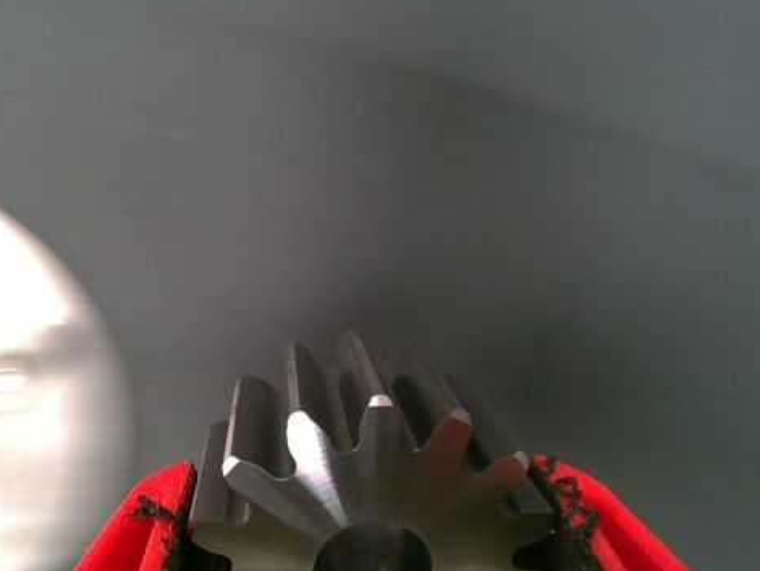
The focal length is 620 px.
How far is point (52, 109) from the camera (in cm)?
14.0
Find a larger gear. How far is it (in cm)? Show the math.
Location: (358, 534)
Edges: (191, 518), (550, 525)
Apparent size = √((550 - 191)² + (525 - 518)²) = 359 px
Physical size ≈ 4.6 cm
Distance = focal length × physical size / apparent size = 620 × 4.6 / 359 = 7.9 cm
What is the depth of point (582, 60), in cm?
15.7
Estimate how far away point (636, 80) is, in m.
0.16
